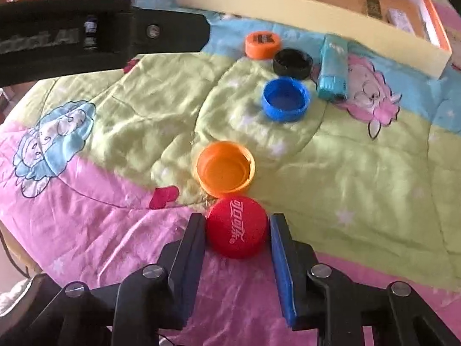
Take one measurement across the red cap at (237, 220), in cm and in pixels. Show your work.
Physical size ≈ 2.9 cm
Endpoints: (237, 196), (237, 258)
Apparent size = 258 - 196 = 62 px
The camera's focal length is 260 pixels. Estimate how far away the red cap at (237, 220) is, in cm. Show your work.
Depth = focal length × physical size / apparent size = 260 × 2.9 / 62 = 12.2 cm
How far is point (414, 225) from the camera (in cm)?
12.1
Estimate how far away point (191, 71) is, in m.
0.200
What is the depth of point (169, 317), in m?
0.065
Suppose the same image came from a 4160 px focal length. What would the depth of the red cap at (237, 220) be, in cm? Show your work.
Depth = focal length × physical size / apparent size = 4160 × 2.9 / 62 = 194.6 cm
